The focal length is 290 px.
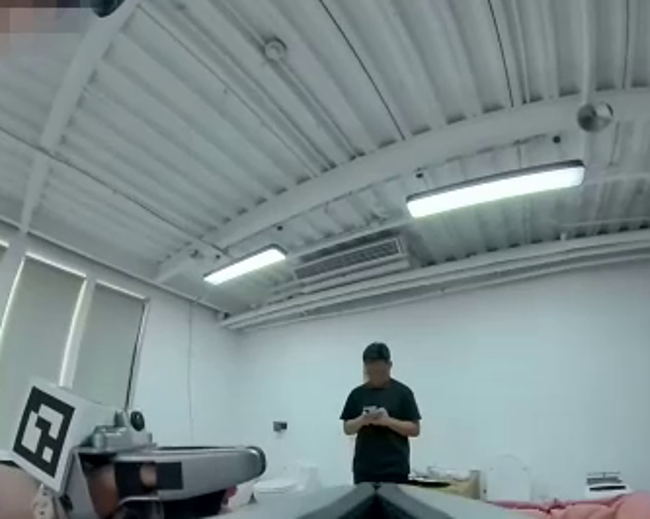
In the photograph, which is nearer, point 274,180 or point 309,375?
point 274,180

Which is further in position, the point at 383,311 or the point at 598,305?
the point at 383,311

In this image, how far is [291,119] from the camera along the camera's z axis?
6.595ft

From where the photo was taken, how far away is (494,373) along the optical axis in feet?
7.588

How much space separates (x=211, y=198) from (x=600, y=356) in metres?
3.770

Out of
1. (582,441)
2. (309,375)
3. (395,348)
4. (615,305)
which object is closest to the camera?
(582,441)

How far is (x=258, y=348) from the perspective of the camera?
14.254 feet

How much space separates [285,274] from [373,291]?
1177 millimetres

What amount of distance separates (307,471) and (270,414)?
3.870ft

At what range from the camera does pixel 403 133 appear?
6.444ft

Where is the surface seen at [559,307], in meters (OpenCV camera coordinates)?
(2.213, 0.338, 2.250)

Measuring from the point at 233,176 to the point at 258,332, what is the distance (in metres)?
2.701

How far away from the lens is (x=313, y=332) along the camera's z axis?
12.615 ft

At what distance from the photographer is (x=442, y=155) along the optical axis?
1.834 m

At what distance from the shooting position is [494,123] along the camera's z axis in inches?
64.20

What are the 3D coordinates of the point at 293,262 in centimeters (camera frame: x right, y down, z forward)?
(-35.7, 2.9, 346.8)

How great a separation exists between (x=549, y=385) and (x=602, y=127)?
210.3 centimetres

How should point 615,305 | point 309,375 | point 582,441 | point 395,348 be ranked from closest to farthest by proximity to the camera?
point 582,441 → point 615,305 → point 395,348 → point 309,375

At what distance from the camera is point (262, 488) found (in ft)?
7.980

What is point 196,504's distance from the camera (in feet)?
0.567

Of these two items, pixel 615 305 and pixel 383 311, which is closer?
pixel 615 305

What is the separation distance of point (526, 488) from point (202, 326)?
4489 mm

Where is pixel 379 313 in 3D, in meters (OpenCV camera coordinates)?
(0.638, 0.620, 3.402)
